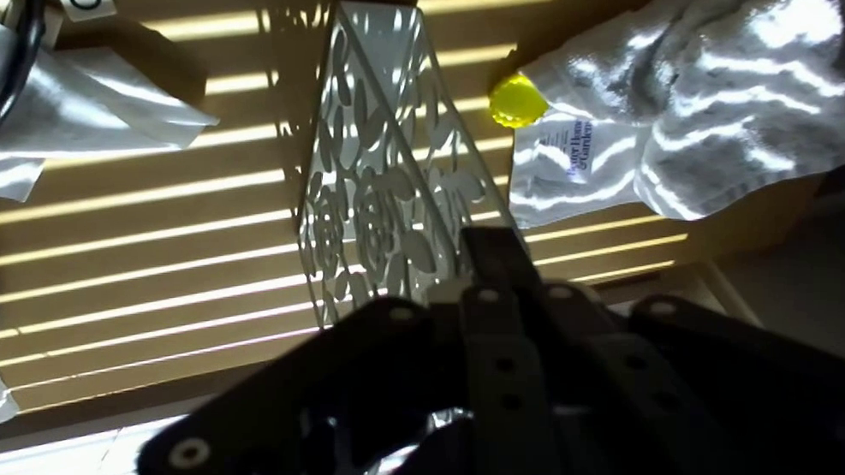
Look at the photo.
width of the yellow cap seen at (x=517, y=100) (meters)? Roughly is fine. That'd be about 0.03 m.
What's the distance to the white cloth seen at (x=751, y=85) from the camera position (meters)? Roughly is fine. About 0.33 m from the camera.
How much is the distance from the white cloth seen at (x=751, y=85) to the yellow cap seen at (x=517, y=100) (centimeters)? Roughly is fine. About 12 cm apart.
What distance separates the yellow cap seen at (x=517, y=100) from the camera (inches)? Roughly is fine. It's 13 in away.
